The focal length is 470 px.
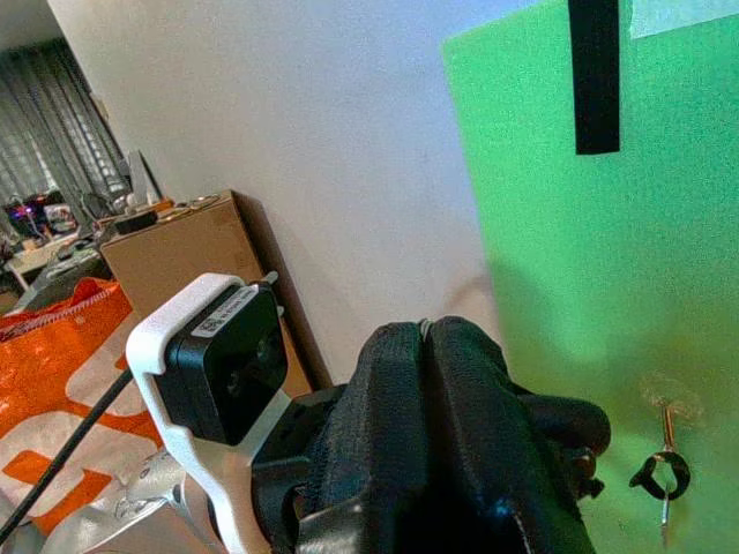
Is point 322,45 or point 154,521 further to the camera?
point 322,45

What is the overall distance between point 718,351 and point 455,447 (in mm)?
152

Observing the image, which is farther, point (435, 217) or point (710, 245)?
point (435, 217)

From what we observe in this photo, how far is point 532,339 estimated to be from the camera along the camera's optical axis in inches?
9.95

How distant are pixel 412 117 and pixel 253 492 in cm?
20.3

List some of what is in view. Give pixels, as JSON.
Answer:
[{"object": "brown cabinet", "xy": [198, 247]}, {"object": "orange bag", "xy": [58, 369]}]

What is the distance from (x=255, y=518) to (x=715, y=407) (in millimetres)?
171

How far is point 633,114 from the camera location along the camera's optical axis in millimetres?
154

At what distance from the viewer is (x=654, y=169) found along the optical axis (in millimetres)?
156

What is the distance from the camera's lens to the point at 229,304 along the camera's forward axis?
14.5 cm

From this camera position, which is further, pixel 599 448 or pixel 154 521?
pixel 154 521

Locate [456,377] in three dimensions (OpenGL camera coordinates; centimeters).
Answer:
(1.4, -1.7, -7.3)

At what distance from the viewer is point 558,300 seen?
0.731 ft

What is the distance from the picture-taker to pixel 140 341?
0.421 ft

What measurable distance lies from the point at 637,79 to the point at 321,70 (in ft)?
0.766

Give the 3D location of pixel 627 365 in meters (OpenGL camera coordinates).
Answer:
(0.112, -0.041, -0.203)

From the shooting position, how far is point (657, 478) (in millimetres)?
211

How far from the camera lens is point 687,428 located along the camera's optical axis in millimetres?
190
